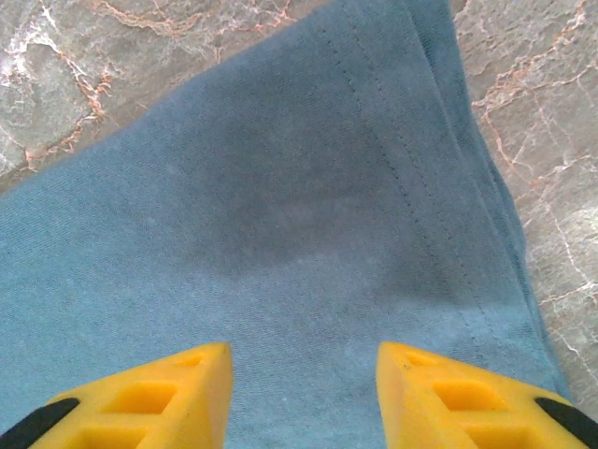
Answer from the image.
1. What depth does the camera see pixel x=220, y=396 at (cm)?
8.3 centimeters from the camera.
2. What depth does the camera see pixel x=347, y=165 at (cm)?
10.7 centimeters from the camera.
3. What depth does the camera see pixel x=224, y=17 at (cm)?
10.0 centimeters from the camera.
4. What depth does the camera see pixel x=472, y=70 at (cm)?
10.0 centimeters from the camera.
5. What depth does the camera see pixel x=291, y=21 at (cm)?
10.0 centimeters from the camera.
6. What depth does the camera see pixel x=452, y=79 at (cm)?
10.0 centimeters from the camera.
